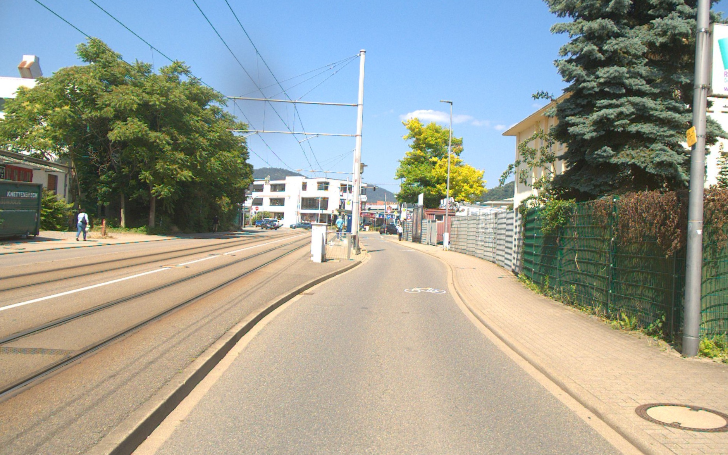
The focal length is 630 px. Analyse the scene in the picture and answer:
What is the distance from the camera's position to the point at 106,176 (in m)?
45.4

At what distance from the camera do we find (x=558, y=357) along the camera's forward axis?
23.4 ft

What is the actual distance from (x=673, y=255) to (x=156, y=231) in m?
42.1

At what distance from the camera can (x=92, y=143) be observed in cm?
4759

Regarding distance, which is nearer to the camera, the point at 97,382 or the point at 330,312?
the point at 97,382

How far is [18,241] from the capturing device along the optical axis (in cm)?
2802

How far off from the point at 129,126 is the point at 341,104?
15874 millimetres

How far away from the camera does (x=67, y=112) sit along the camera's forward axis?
41.7m

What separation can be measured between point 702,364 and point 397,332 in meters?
3.82

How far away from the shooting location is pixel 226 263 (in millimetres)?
19597

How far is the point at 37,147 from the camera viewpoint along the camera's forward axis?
42.0m

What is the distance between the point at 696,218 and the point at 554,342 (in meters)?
2.23

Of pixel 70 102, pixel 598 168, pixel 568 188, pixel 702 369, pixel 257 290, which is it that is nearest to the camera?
pixel 702 369

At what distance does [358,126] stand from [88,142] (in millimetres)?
25855

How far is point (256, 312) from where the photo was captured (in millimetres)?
9702

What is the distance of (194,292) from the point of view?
1169 centimetres

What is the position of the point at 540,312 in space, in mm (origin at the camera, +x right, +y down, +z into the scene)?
(3032, 1401, 10731)

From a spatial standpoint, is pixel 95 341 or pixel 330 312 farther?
pixel 330 312

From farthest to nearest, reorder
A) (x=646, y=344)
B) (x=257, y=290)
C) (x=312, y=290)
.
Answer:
(x=312, y=290) > (x=257, y=290) > (x=646, y=344)

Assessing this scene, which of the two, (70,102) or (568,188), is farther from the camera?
(70,102)

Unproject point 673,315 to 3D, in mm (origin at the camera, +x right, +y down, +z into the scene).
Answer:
(4086, 1106, 8219)

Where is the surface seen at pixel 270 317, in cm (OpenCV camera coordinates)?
(-150, 138, 1009)

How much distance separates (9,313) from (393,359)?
17.1ft
